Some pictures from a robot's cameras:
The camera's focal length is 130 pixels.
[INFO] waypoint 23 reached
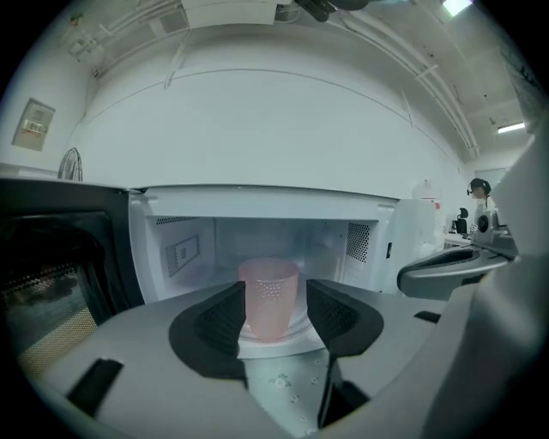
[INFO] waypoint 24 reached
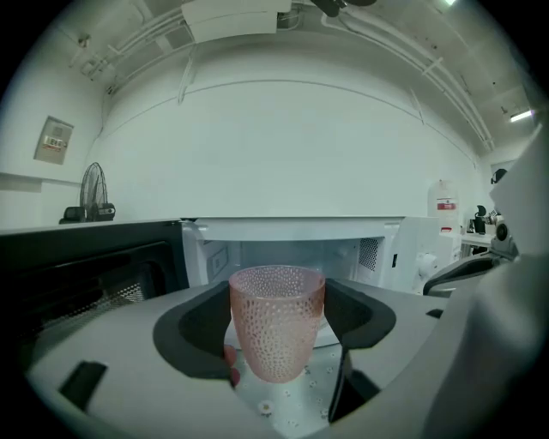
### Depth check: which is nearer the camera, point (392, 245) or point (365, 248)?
Point (392, 245)

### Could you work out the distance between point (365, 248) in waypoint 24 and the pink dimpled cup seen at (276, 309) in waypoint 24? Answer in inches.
8.5 inches

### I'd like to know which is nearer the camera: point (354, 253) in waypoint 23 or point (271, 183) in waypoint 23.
Point (271, 183) in waypoint 23

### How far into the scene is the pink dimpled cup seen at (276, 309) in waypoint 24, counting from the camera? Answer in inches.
2.7 inches

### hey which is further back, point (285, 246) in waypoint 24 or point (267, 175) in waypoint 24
Point (285, 246) in waypoint 24

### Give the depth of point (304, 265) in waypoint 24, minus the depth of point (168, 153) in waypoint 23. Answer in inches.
13.2 inches

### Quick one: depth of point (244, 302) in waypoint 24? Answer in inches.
2.9 inches

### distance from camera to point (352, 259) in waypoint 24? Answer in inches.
9.8 inches

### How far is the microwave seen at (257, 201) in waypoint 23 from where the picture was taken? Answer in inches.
4.6 inches

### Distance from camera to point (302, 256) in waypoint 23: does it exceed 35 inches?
Nope

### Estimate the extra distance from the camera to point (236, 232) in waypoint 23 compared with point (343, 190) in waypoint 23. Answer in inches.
10.0 inches

